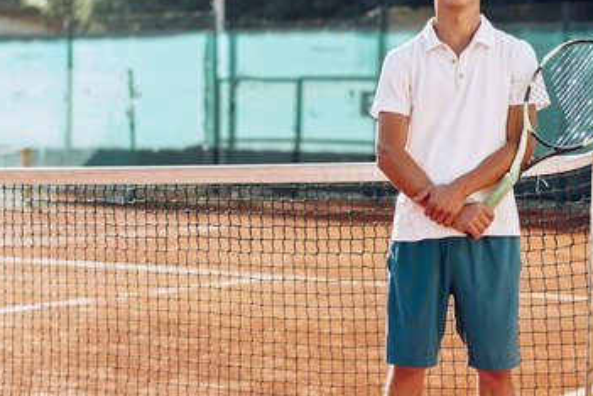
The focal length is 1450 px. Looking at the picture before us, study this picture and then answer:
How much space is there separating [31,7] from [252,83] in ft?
75.5

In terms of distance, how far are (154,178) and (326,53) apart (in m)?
16.1

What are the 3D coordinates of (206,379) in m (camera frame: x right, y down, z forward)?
(-0.47, 0.96, 7.64)

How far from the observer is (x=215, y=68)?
75.7 ft

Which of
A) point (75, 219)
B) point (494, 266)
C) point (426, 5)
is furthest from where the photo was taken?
point (426, 5)

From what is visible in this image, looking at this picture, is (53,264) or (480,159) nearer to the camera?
(480,159)

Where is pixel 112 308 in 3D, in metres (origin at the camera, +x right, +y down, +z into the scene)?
(-1.31, 0.79, 10.24)

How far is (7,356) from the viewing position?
8296mm

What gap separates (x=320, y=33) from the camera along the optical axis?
22.2m

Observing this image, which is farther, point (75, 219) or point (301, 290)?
point (75, 219)

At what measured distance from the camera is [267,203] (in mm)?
20532

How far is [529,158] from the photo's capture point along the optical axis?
4.80 m

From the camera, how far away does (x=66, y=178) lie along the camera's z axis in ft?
21.2

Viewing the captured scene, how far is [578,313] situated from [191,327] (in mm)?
2852

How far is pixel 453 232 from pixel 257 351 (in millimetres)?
4102

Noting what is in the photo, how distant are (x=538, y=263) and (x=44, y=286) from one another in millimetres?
4666

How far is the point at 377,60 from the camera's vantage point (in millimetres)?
21810

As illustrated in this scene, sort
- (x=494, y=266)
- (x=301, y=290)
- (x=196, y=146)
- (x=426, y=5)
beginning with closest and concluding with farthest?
(x=494, y=266) < (x=301, y=290) < (x=196, y=146) < (x=426, y=5)

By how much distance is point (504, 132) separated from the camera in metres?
4.70

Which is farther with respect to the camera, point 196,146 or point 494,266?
point 196,146

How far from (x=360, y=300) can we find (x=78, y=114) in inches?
526

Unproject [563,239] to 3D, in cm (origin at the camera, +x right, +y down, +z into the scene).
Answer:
(283, 44, 1535)

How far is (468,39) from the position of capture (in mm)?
4689
